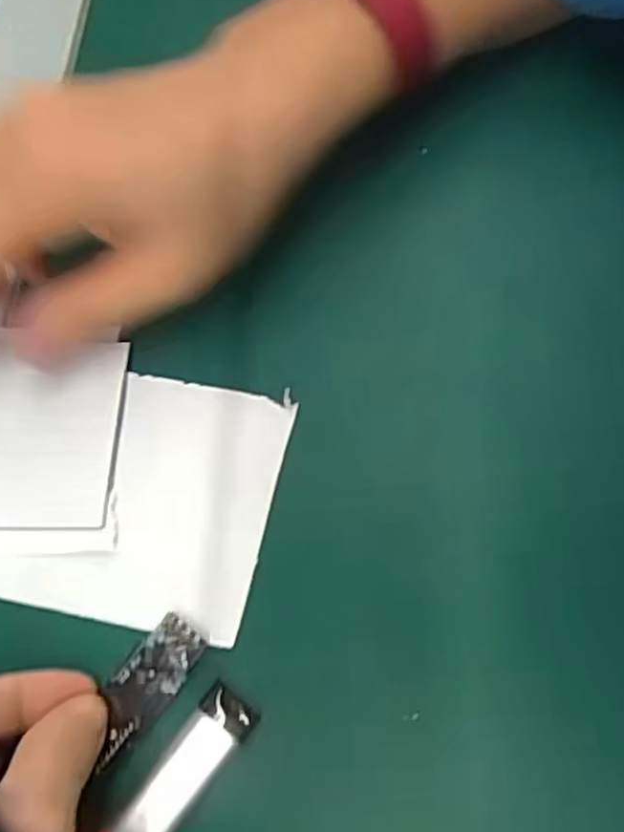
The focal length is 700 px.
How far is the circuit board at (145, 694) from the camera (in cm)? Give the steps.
Edges: (205, 639), (95, 770)
Actual size ≈ 5.1 cm
Size in the image = √((205 - 95)² + (770 - 639)²) = 171 px
Distance = focal length × actual size / size in the image = 700 × 5.1 / 171 = 20.9 cm
